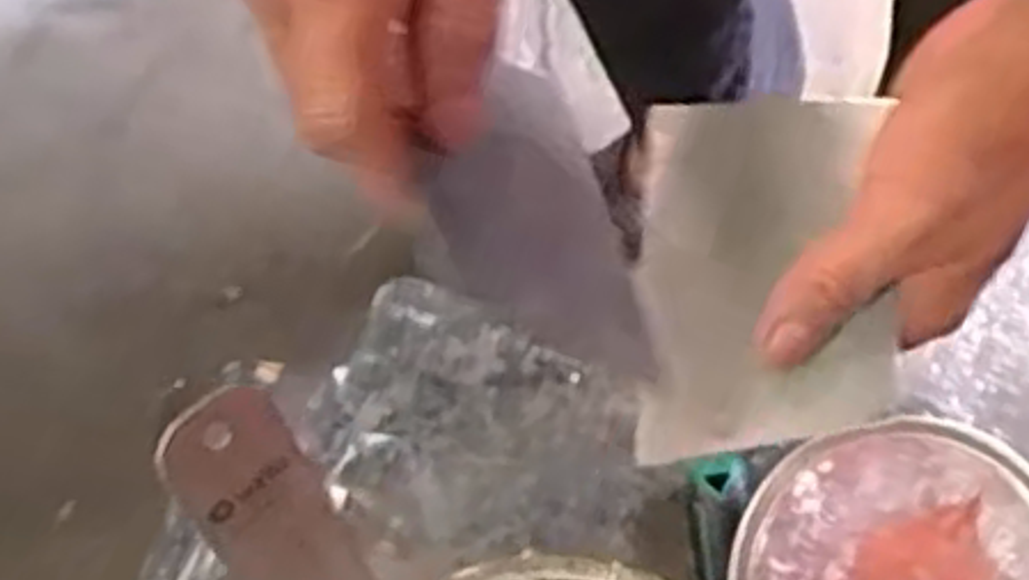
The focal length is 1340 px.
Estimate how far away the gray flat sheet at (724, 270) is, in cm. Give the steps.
Edge pixels: (765, 98), (765, 446)
Actual size: about 11.2 cm
Size in pixels = 446 - 98 = 348 px
Depth = focal length * actual size / size in pixels = 1340 * 11.2 / 348 = 43.1 cm
